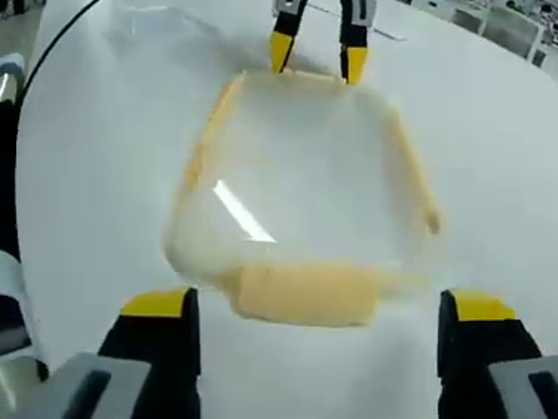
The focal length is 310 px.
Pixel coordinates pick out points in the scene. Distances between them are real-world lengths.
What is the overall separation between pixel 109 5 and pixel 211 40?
0.362m

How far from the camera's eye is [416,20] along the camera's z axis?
27.90 inches

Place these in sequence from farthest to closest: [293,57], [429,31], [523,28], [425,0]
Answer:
1. [425,0]
2. [523,28]
3. [429,31]
4. [293,57]

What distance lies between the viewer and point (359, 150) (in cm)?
22.2

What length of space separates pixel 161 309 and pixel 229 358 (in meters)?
0.042

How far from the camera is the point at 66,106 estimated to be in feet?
0.723

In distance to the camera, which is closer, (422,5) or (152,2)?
(152,2)

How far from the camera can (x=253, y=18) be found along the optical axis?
45.0 cm

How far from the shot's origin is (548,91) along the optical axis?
50.2cm

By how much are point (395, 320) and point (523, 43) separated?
2242 millimetres

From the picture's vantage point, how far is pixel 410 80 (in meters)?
0.343

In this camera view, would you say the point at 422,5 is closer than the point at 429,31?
No

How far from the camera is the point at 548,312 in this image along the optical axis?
0.434 feet

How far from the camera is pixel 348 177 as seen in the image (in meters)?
0.201

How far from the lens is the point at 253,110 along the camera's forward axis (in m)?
0.241

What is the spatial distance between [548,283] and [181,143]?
0.883ft

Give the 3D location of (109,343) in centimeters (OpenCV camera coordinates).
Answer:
(-4.9, 4.0, 7.4)

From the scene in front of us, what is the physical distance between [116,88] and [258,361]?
0.257m

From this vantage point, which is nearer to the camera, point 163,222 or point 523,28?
point 163,222

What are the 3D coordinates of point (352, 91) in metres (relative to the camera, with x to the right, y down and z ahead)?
(0.072, -0.116, 0.287)

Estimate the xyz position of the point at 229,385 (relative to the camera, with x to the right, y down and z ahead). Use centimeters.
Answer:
(-2.1, 7.0, 10.9)

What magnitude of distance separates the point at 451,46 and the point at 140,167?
2.250 ft

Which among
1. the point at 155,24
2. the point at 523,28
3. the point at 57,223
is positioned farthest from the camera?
the point at 523,28
